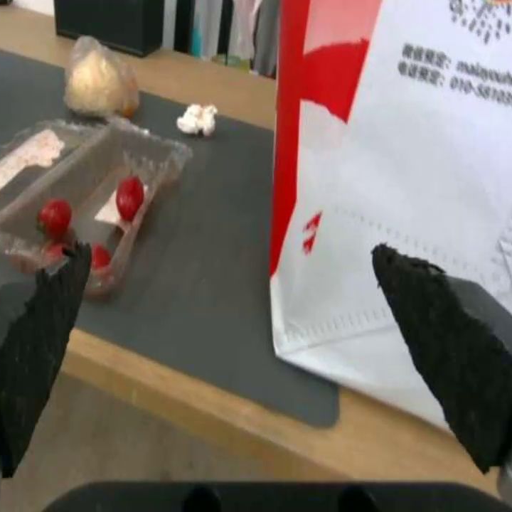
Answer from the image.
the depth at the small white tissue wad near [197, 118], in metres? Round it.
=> Around 0.49 metres
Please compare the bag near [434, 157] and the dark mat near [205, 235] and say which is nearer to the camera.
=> The bag
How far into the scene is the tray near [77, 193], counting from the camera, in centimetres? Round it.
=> Around 33 centimetres
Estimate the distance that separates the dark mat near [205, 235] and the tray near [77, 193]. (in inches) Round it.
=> Around 5 inches
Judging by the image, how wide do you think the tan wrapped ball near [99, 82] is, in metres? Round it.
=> Around 0.09 metres
